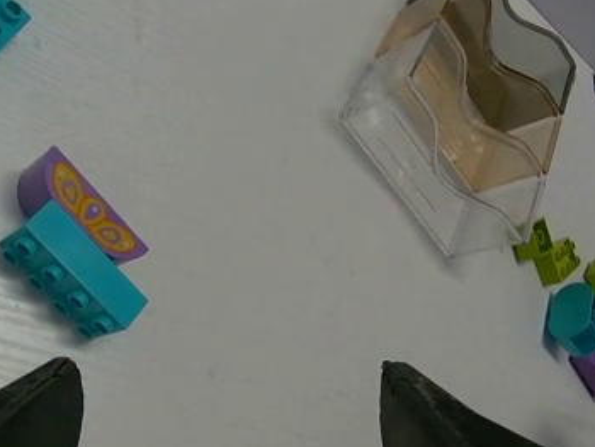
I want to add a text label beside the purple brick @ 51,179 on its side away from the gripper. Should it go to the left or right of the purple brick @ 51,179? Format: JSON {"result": "left"}
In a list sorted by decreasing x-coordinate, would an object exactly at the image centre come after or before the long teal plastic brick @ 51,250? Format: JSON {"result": "before"}
